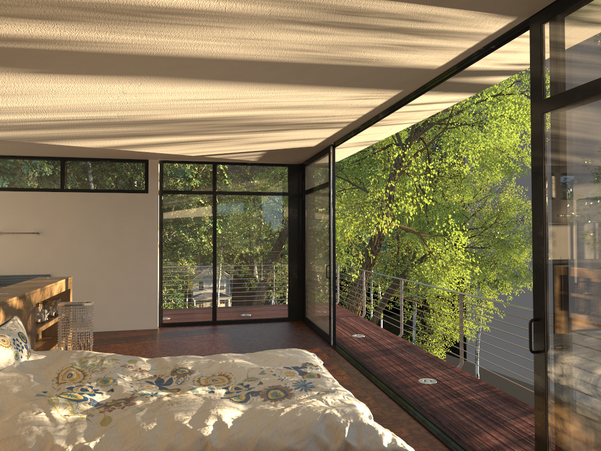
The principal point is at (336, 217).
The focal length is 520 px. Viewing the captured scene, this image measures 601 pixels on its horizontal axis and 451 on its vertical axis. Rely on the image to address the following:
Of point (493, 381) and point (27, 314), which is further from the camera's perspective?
point (493, 381)

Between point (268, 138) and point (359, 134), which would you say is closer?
point (268, 138)

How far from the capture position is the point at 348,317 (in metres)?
8.43

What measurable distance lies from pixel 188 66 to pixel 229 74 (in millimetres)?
292

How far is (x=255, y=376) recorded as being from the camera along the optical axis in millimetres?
2992

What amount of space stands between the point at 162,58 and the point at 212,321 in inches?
240

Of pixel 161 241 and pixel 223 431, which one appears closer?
pixel 223 431

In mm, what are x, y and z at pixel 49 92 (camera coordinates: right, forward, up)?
(-1436, 2595, 626)

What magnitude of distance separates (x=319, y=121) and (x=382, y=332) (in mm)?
3625

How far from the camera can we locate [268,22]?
2.11m

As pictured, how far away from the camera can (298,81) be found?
10.3 feet

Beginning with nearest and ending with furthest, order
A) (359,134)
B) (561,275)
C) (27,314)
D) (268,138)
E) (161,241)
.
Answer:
(561,275), (27,314), (268,138), (359,134), (161,241)

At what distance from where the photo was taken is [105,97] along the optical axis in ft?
9.32

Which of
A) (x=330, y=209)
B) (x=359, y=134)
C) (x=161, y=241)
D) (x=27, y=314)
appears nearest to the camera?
(x=27, y=314)

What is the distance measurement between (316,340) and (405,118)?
124 inches

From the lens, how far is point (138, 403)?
2.39m

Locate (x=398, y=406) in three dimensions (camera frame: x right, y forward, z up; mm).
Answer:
(497, 4212, -1528)

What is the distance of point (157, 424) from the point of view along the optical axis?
2.20 metres

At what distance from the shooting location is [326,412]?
2.32 meters

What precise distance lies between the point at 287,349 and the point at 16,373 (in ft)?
5.23

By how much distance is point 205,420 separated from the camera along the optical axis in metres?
2.24

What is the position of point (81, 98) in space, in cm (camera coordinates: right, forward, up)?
(-137, 278, 64)

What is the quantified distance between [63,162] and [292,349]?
5.49 m
